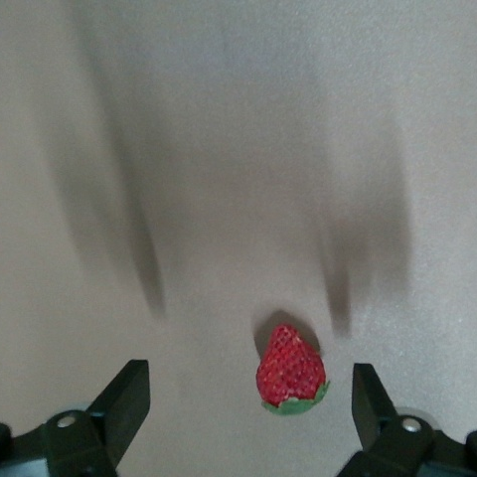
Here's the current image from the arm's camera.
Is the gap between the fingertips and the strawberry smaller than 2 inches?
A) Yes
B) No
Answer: A) Yes
